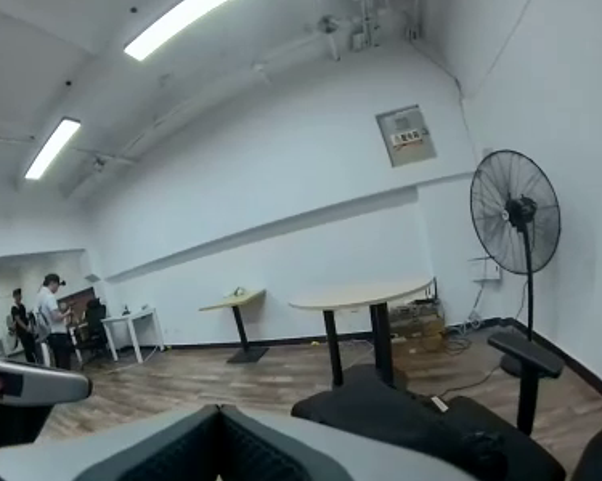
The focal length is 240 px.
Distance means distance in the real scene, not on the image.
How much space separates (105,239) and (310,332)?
3.810 metres

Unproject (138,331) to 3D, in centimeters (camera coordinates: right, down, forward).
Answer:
(-268.2, 148.5, 325.3)

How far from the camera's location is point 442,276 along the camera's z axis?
2.378m

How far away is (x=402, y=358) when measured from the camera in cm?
198.4

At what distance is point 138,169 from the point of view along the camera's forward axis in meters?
3.184

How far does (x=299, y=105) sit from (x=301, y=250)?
1.609 m

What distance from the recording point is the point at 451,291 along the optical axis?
7.679 feet

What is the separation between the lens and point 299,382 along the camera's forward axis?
1841 millimetres

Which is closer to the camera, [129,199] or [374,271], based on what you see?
[374,271]

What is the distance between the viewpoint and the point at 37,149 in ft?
6.818

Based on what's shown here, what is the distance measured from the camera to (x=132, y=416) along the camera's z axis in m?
1.344

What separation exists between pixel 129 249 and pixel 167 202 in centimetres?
113.2

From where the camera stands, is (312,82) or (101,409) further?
(312,82)

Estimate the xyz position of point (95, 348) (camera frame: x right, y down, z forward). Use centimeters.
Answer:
(-349.1, 180.7, 290.3)

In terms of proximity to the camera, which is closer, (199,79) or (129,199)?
(199,79)

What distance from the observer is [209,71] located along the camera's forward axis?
2424mm

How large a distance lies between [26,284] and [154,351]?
321.0 cm

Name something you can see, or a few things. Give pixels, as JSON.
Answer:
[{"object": "bag", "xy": [416, 424]}]
